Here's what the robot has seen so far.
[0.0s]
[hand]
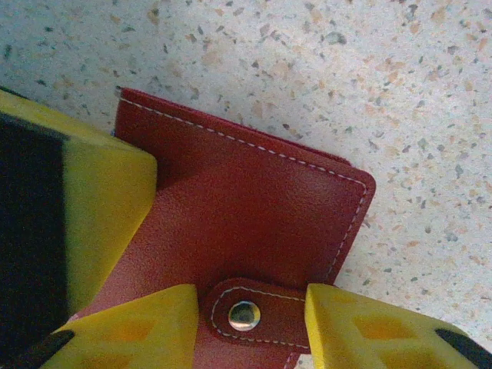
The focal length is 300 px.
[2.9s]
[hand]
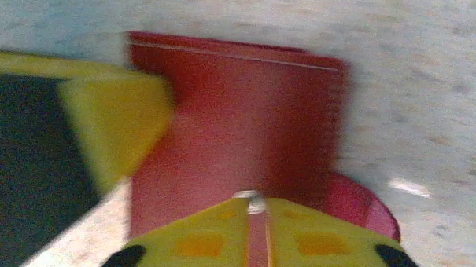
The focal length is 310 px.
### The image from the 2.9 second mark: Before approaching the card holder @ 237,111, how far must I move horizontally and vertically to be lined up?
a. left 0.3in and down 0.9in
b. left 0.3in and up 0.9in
b.

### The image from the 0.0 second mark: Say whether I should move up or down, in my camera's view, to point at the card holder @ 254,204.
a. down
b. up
b.

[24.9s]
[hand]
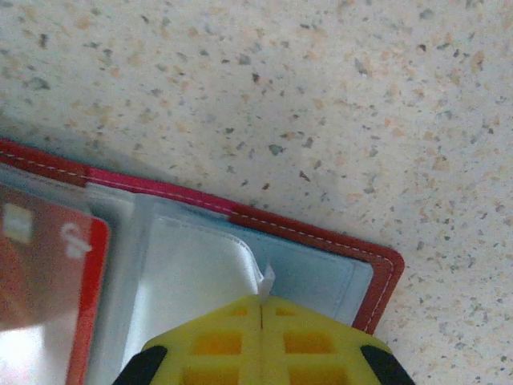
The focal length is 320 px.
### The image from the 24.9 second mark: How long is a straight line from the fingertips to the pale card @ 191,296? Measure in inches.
0.9in

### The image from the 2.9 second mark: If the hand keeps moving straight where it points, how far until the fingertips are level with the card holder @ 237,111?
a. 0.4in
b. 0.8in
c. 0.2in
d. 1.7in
b.

